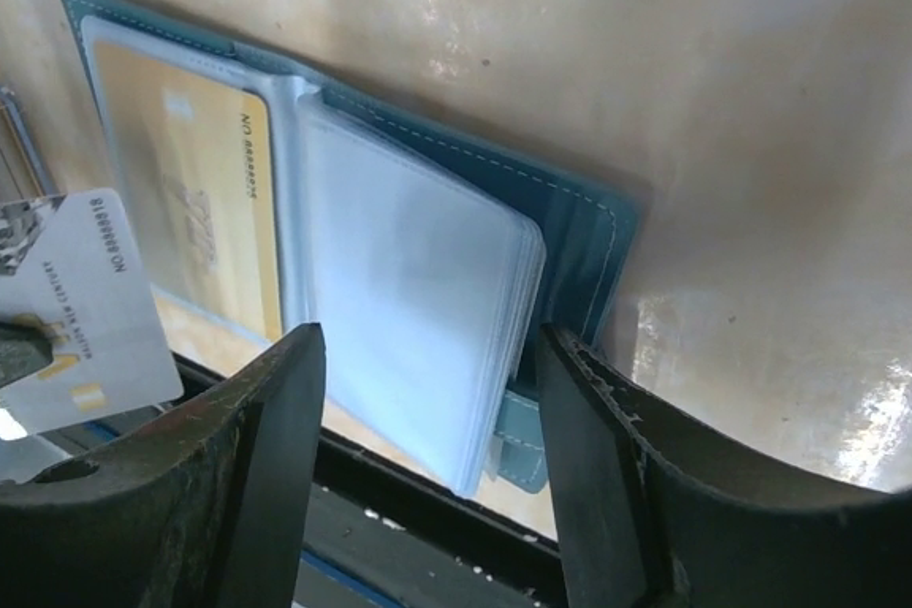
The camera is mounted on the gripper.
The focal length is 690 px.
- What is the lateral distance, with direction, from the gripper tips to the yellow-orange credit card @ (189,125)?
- 0.062 meters to the left
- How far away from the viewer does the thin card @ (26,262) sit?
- 0.174 meters
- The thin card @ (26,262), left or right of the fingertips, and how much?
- 0.104 meters to the left
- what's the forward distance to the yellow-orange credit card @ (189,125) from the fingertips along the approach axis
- 0.055 meters
